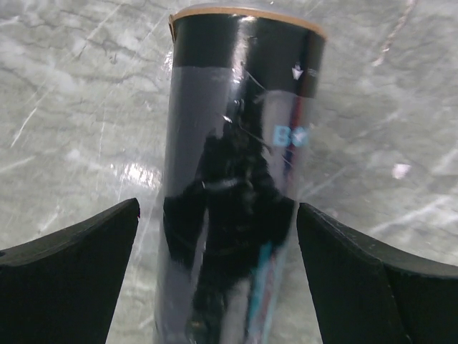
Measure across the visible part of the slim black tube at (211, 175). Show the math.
Actual size: about 5.8 cm
Opposite edges: (165, 173), (296, 180)
Size in pixels = sqrt((296 - 165)^2 + (180 - 173)^2) = 131 px
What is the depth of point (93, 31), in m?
0.159
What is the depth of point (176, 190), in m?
0.122
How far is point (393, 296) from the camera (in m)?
0.062
